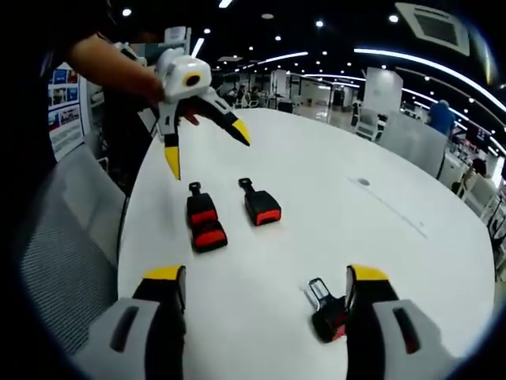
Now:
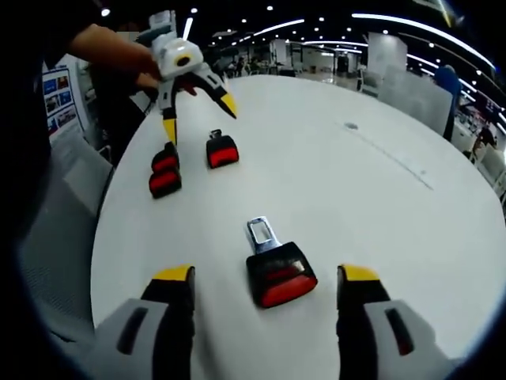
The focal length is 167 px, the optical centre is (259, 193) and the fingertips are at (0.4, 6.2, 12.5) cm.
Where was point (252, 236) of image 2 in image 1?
[314, 293]
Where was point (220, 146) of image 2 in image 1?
[265, 206]
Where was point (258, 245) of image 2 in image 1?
[319, 301]
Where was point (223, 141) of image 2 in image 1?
[265, 197]
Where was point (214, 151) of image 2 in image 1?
[262, 210]
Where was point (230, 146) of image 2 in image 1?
[275, 207]
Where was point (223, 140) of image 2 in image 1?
[264, 196]
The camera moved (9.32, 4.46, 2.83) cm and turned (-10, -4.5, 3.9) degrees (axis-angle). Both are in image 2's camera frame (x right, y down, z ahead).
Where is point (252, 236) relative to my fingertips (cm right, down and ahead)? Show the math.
Match in image 1: (314, 293)
Lens distortion: too large to triangulate
Estimated depth ≈ 16.1 cm
Right of the camera ≈ -0.7 cm
Down from the camera ≈ 4.3 cm
From the fingertips = (right, down, depth) − fingertips = (-0.7, 4.3, 16.1) − (0.4, 6.2, 12.5) = (-1.1, -1.9, 3.6) cm
Would closing now pinch that exact spot? no
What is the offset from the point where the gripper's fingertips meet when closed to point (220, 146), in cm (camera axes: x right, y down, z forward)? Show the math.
Match in image 1: (265, 206)
Lens distortion: small
Without the rotation = (265, 206) rotated by (10, 4.5, -3.9) degrees = (278, 176)
Disparity in x = 278 − 220 = 58 px
Pixels from centre = 278 − 259 = 19 px
Depth = (focal length × move right − pixels from centre × move ahead) / disparity = (167 × 9.32 − 19 × 2.83) / 58 = (1556.44 − 53.77) / 58 = 1502.67 / 58 = 25.9 cm
Right of the camera ≈ -6.3 cm
Down from the camera ≈ -7.6 cm
From the fingertips = (right, down, depth) − fingertips = (-6.3, -7.6, 25.9) − (0.4, 6.2, 12.5) = (-6.7, -13.8, 13.4) cm
Would closing now pinch that exact spot? no
